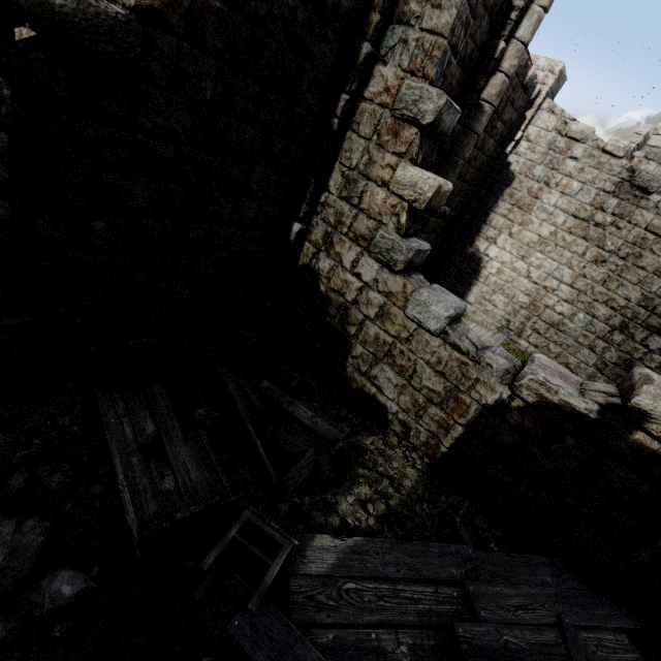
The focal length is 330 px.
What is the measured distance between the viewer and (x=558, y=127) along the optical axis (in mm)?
10875

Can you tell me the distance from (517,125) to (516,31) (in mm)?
4676

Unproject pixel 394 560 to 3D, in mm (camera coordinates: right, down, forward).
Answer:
(693, 2507, 3605)

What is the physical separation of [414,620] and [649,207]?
12.9 meters

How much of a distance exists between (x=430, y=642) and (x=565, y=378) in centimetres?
348

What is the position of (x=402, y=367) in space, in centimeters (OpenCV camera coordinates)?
(118, 60, 544)

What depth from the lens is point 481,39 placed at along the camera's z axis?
23.0 feet

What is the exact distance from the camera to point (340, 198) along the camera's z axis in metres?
5.57

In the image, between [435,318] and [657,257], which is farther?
[657,257]

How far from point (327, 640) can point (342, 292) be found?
14.8ft

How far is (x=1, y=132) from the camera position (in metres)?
2.23

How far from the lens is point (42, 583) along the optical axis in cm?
262

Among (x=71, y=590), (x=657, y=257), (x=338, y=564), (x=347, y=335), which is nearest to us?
(x=71, y=590)

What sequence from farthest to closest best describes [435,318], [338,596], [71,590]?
[435,318] > [338,596] > [71,590]

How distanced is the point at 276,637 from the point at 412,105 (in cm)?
615

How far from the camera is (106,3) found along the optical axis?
2.72m

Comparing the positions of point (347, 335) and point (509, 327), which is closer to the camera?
point (347, 335)

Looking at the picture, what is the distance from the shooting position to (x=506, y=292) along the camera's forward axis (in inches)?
496

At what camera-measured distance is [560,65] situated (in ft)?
34.1

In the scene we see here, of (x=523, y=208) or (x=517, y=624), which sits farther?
(x=523, y=208)

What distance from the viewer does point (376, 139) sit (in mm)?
5039

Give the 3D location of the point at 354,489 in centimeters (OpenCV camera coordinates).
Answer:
(33, 217, 452)

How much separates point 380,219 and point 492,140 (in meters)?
8.27
